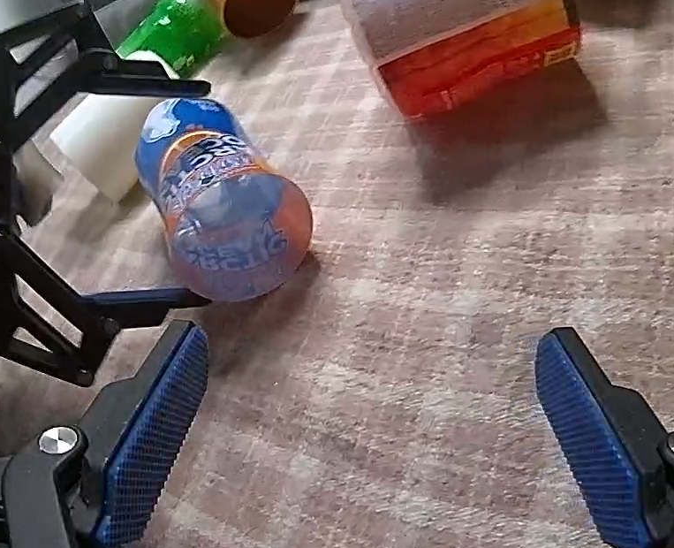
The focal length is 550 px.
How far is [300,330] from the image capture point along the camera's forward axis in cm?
23.9

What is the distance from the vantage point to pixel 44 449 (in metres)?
0.076

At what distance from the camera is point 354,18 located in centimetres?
21.5

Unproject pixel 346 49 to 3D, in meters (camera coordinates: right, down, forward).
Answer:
(0.006, -0.151, 0.346)

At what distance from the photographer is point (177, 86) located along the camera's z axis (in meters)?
0.249

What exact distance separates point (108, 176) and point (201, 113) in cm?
15.2

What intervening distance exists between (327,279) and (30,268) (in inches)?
5.19

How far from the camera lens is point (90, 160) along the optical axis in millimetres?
339

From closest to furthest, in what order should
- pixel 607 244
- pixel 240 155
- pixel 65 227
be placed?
pixel 607 244 → pixel 240 155 → pixel 65 227

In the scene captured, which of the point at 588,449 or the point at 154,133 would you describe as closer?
the point at 588,449

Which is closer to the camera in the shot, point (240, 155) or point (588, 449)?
point (588, 449)

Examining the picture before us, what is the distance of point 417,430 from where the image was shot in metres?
0.189

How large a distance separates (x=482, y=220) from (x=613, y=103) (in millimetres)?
84

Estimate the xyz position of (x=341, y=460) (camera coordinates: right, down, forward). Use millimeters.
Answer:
(1, 71, 197)

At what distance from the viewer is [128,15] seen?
1.758 feet

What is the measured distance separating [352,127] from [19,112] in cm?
17.9

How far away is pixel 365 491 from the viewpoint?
0.186 metres

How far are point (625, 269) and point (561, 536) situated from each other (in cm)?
9.7

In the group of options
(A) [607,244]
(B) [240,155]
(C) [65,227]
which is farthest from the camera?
(C) [65,227]

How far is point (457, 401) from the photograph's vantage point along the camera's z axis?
0.614 feet

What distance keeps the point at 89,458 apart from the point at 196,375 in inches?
1.56

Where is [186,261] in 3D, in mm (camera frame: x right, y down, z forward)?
(-62, -4, 221)
